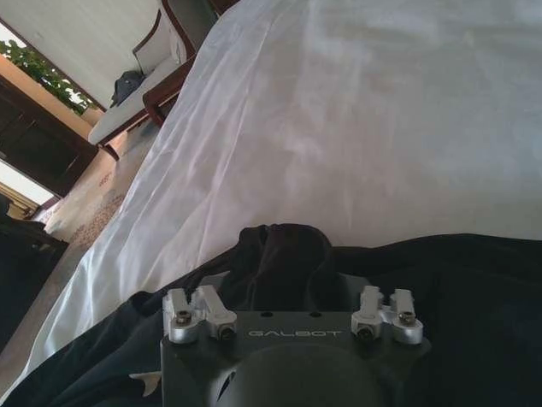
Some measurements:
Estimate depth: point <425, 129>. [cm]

29.9 cm

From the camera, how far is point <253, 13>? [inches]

37.9 in

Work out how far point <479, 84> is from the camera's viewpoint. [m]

0.295 m

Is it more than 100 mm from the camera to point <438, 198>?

Yes

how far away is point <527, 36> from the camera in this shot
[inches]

11.7 in

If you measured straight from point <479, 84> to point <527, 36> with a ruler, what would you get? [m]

0.060 m

